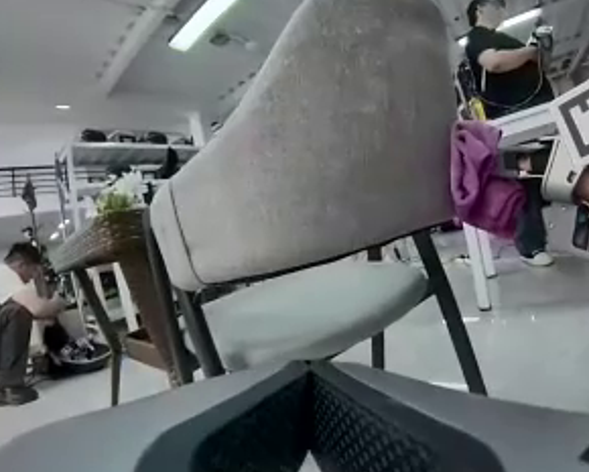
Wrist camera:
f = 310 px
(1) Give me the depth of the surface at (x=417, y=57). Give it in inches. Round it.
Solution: Approximately 11 in.
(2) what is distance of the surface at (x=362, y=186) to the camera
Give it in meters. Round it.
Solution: Close to 0.27 m.
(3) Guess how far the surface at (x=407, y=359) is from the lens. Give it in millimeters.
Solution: Depth: 1155 mm.
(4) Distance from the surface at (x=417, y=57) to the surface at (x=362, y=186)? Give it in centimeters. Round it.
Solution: That's roughly 15 cm.
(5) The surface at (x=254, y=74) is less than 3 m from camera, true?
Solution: no
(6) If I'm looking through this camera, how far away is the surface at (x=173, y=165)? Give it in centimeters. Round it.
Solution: Approximately 347 cm.
